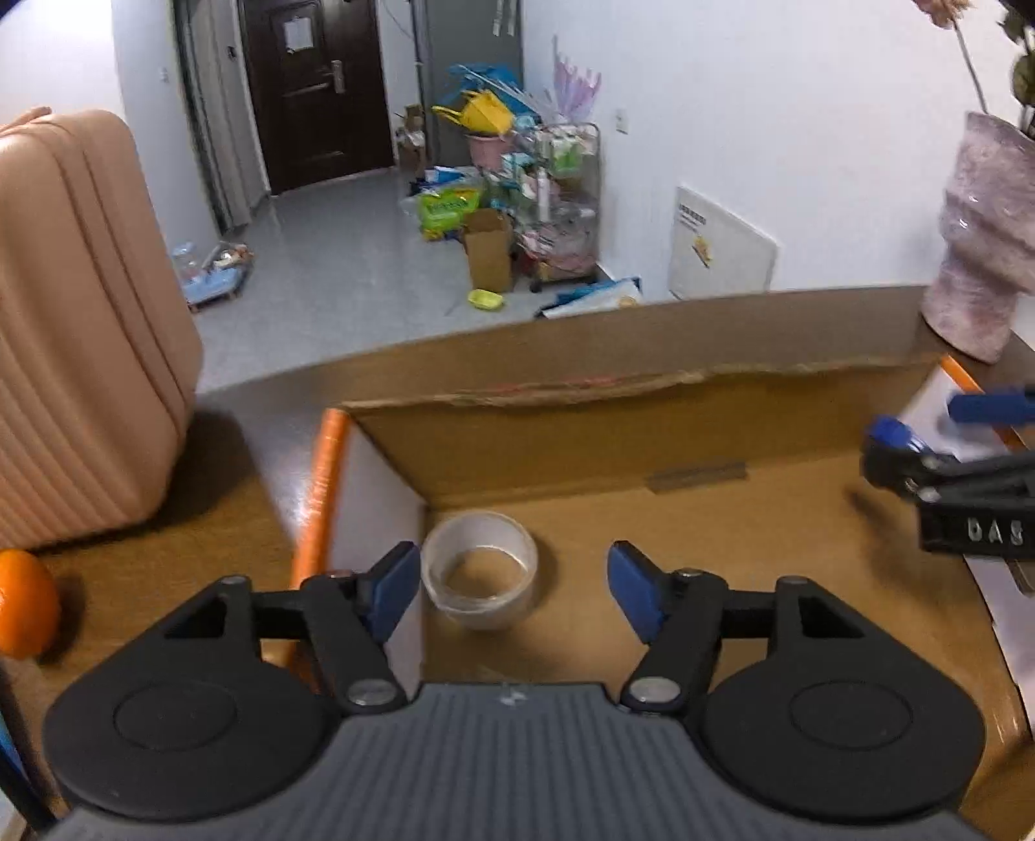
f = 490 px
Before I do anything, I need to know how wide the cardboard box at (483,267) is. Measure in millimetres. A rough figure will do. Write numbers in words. one hundred sixty-two millimetres
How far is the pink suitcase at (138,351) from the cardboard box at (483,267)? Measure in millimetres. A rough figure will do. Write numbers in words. one thousand six hundred seventy-seven millimetres
